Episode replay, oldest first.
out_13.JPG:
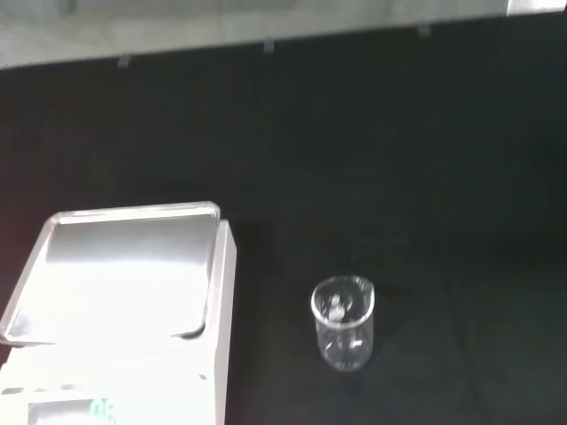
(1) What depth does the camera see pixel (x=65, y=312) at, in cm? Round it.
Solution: About 49 cm from the camera.
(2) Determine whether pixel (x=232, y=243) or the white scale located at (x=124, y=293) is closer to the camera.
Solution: The white scale located at (x=124, y=293) is closer to the camera.
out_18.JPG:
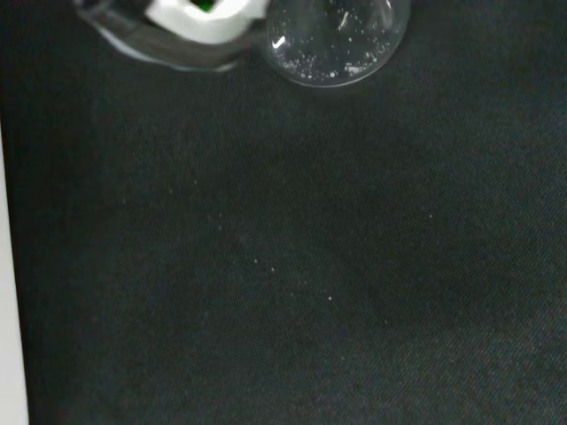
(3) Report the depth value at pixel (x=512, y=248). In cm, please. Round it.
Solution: It's roughly 15 cm from the lens.
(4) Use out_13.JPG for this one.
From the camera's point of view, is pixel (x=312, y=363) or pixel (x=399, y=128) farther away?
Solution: Pixel (x=399, y=128) is the more distant one.
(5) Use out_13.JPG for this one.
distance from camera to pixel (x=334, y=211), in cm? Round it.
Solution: Approximately 64 cm.
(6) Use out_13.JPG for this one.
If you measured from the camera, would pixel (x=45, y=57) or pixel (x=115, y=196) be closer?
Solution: The closer one is pixel (x=115, y=196).
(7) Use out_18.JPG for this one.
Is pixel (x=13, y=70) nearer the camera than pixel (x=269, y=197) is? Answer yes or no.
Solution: no
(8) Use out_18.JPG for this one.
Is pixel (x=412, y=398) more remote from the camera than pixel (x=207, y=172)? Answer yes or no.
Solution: no
